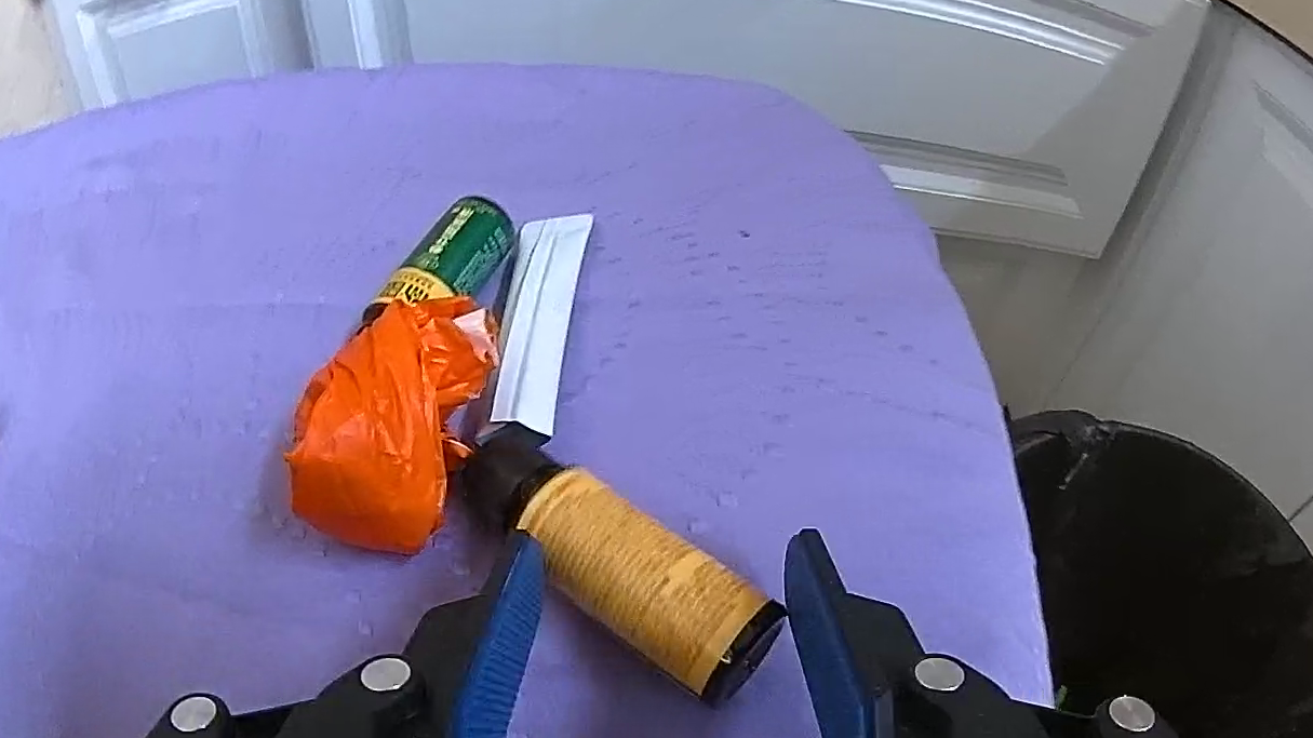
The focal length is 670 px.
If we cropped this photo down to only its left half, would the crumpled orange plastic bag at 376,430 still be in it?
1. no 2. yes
2. yes
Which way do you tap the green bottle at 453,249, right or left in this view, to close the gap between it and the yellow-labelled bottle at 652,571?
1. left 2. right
2. right
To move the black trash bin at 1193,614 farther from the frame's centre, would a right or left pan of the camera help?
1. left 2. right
1. left
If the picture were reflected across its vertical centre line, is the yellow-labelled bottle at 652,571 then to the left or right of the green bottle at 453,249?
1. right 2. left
2. left
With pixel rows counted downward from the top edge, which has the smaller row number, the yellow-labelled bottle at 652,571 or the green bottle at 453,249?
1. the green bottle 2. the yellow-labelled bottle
1. the green bottle
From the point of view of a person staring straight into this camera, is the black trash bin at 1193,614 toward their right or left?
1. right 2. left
2. left
